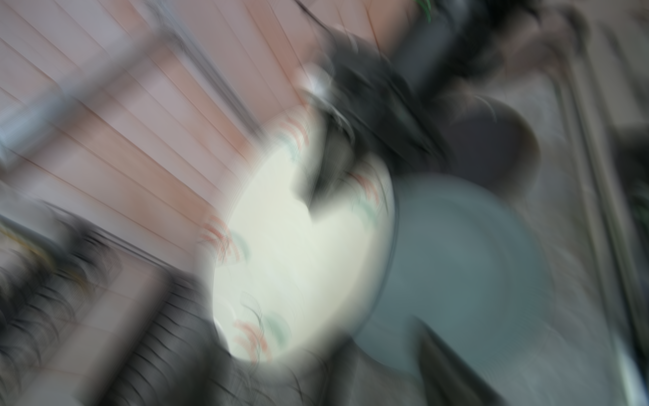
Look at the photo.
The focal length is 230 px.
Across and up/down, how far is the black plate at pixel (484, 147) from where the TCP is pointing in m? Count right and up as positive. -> [0.239, 0.017]
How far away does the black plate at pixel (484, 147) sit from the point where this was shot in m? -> 0.321
